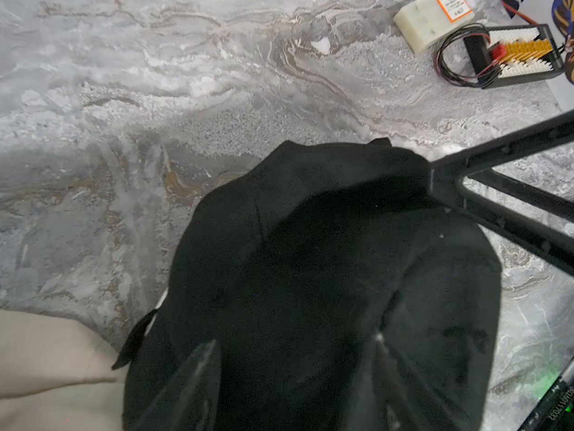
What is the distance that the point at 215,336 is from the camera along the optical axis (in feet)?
0.441

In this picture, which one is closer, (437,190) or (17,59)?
(437,190)

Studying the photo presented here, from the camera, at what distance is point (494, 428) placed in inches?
11.60

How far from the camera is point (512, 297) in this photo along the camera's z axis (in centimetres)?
32.2

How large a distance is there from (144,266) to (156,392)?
107 mm

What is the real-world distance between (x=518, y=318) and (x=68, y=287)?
403 mm

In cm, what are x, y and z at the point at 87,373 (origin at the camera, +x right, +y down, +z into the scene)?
(-11.7, 8.6, 19.5)

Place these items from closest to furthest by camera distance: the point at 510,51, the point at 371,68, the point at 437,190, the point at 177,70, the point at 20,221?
the point at 437,190 < the point at 20,221 < the point at 177,70 < the point at 371,68 < the point at 510,51

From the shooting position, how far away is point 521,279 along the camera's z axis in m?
0.328

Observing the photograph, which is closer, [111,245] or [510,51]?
[111,245]

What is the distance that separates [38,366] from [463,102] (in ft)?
1.420

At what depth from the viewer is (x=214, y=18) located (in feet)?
0.901

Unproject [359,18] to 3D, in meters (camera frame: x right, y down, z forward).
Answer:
(0.080, -0.203, 0.320)

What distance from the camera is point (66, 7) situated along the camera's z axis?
241 millimetres

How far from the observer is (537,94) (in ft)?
1.250

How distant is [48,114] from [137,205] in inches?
3.52

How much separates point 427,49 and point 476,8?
115 mm

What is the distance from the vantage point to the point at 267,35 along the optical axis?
0.287 meters

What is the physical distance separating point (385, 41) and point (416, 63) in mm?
43

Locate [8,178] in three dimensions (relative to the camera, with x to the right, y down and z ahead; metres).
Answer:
(-0.191, -0.025, 0.219)

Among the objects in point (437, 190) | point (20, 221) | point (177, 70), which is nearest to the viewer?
point (437, 190)

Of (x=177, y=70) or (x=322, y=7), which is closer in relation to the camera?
(x=177, y=70)

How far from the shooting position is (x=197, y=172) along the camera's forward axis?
0.253 metres
